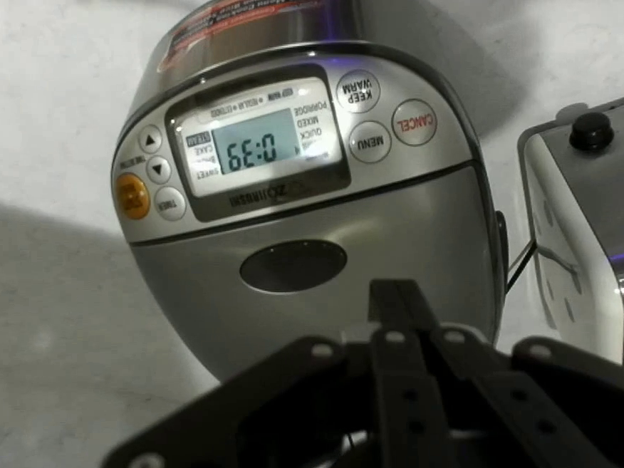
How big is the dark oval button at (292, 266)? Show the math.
Real size ≈ 6.0 cm
Edge pixels: (241, 277), (347, 255)
Apparent size = √((347 - 241)² + (277 - 255)²) = 108 px
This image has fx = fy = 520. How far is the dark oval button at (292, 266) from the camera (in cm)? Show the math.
Distance from the camera = focal length · real size / apparent size = 520 · 6.0 / 108 = 28.9 cm
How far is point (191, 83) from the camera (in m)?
0.265
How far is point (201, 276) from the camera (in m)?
0.296
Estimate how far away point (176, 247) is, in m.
0.288
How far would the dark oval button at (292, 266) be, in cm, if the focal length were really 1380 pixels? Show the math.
Distance from the camera = focal length · real size / apparent size = 1380 · 6.0 / 108 = 76.7 cm
